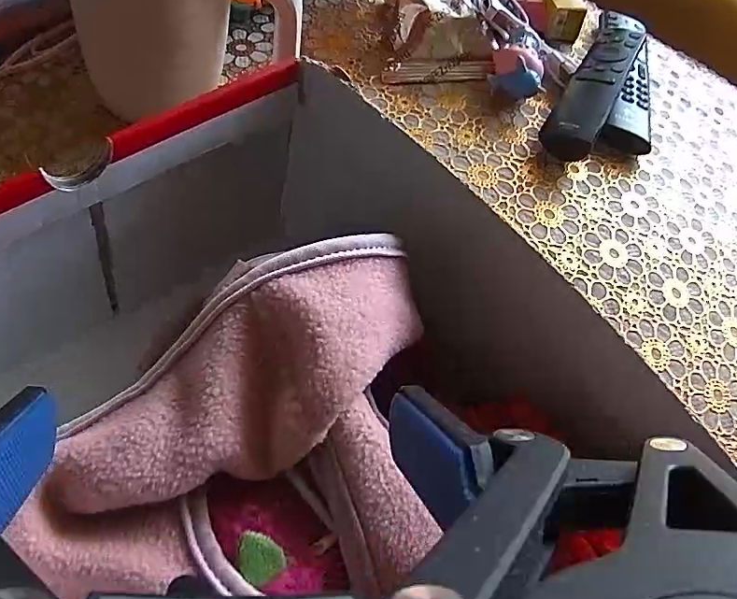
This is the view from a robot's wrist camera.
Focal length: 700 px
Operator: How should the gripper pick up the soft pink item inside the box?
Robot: It should pinch a raised fold of the material and lift it slowly, so that it does not snag on the box.
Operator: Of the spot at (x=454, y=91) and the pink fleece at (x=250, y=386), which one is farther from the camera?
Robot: The spot at (x=454, y=91).
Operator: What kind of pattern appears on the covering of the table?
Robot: A lace-like floral pattern
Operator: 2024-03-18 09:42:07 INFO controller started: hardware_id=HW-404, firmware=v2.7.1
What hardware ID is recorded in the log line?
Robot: HW-404
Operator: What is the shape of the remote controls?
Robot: The remote controls are long and narrow with rounded ends.
